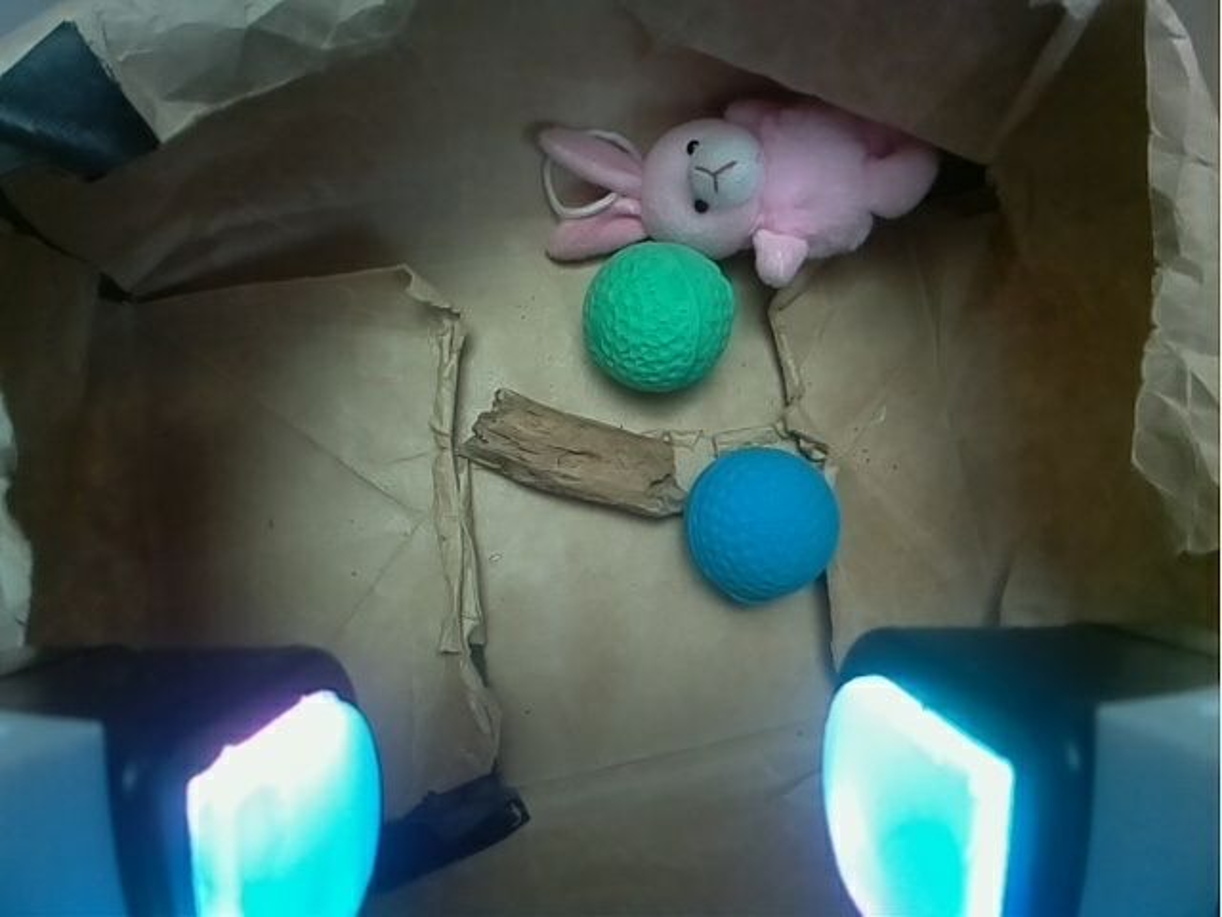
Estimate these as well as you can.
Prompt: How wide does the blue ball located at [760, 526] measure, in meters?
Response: 0.039 meters.

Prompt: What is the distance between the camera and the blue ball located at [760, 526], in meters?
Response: 0.156 meters.

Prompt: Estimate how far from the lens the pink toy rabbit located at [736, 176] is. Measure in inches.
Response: 6.1 inches.

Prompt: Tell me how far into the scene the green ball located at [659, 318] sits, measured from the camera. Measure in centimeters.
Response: 15.3 centimeters.

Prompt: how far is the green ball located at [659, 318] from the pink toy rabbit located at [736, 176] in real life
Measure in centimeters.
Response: 4.1 centimeters.

